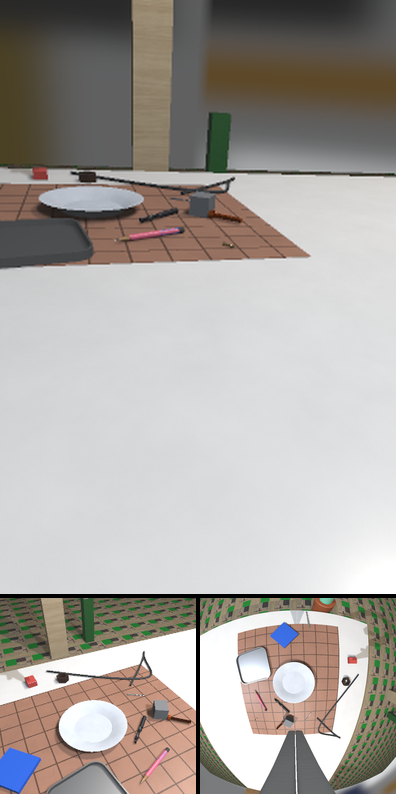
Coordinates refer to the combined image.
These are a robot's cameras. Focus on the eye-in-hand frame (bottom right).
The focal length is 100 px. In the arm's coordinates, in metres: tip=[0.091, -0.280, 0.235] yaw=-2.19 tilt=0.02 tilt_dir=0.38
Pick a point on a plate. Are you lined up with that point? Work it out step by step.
Plate: at (293, 682)
Where the gripper would land: (295, 682)
Offset right in the image ~ -0.007 m
Offset up in the image ~ -0.001 m
Image right, in the arm's axes = (cos(yaw), sin(yaw)) = (cos(-2.19), sin(-2.19)) = (-0.580, -0.814)
Image up, in the arm's axes = (-sin(yaw), cos(yaw)) = (0.814, -0.580)
Move = offset right * image right + offset up * image up = -0.007 * (-0.580, -0.814) + (-0.001) * (0.814, -0.580) = (0.003, 0.006) m
Goal = tip + move = (0.091, -0.280) + (0.003, 0.006) = (0.094, -0.274) m
Distance to move = sqrt(0.003**2 + 0.006**2) = 0.007 m
Lined up (within 0.02 m)? 0.007 < 0.02, so yes
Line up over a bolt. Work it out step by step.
Bolt: at (280, 725)
Where the gripper would land: (295, 682)
Offset right in the image ~ -0.074 m
Offset up in the image ~ -0.198 m
Image right, in the arm's axes = (cos(yaw), sin(yaw)) = (cos(-2.19), sin(-2.19)) = (-0.580, -0.814)
Image up, in the arm's axes = (-sin(yaw), cos(yaw)) = (0.814, -0.580)
Move = offset right * image right + offset up * image up = -0.074 * (-0.580, -0.814) + (-0.198) * (0.814, -0.580) = (-0.118, 0.175) m
Goal = tip + move = (0.091, -0.280) + (-0.118, 0.175) = (-0.027, -0.105) m
Distance to move = sqrt((-0.118)**2 + 0.175**2) = 0.211 m
Lined up already (within 0.02 m)? 0.211 >= 0.02, so no
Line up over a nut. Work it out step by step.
Nut: at (347, 681)
Where the gripper would land: (295, 682)
Offset right in the image ~ 0.221 m
Offset up in the image ~ 0.007 m
Image right, in the arm's axes = (cos(yaw), sin(yaw)) = (cos(-2.19), sin(-2.19)) = (-0.580, -0.814)
Image up, in the arm's axes = (-sin(yaw), cos(yaw)) = (0.814, -0.580)
Move = offset right * image right + offset up * image up = 0.221 * (-0.580, -0.814) + 0.007 * (0.814, -0.580) = (-0.122, -0.184) m
Goal = tip + move = (0.091, -0.280) + (-0.122, -0.184) = (-0.031, -0.464) m
Distance to move = sqrt((-0.122)**2 + (-0.184)**2) = 0.221 m
Lined up already (within 0.02 m)? 0.221 >= 0.02, so no
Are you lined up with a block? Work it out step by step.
Block: at (288, 721)
Where the gripper would land: (295, 682)
Offset right in the image ~ -0.032 m
Offset up in the image ~ -0.162 m
Image right, in the arm's axes = (cos(yaw), sin(yaw)) = (cos(-2.19), sin(-2.19)) = (-0.580, -0.814)
Image up, in the arm's axes = (-sin(yaw), cos(yaw)) = (0.814, -0.580)
Move = offset right * image right + offset up * image up = -0.032 * (-0.580, -0.814) + (-0.162) * (0.814, -0.580) = (-0.113, 0.120) m
Goal = tip + move = (0.091, -0.280) + (-0.113, 0.120) = (-0.022, -0.160) m
Distance to move = sqrt((-0.113)**2 + 0.120**2) = 0.165 m
Lined up (within 0.02 m)? 0.165 >= 0.02, so no
